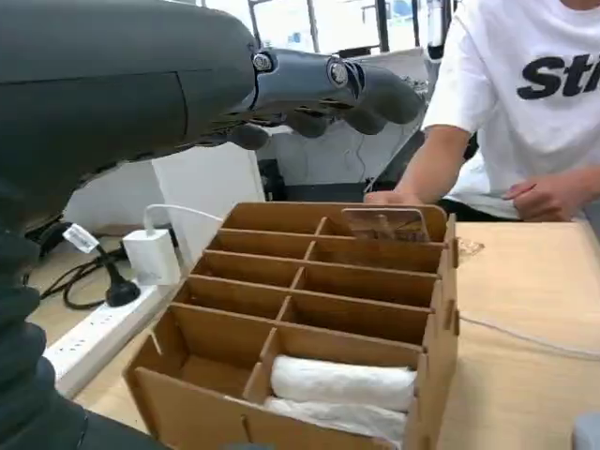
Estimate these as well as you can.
Input: I want to know how far the brownish card is from the camera. Answer in a sentence.
Output: The z-distance from the camera to the brownish card is 10.8 inches.
Input: Give a pixel on the box, and its distance along the optical axis in inches.
Output: x=315, y=306, 10.8 inches
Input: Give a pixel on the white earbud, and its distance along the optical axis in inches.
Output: This image doesn't seem to have a white earbud in it.
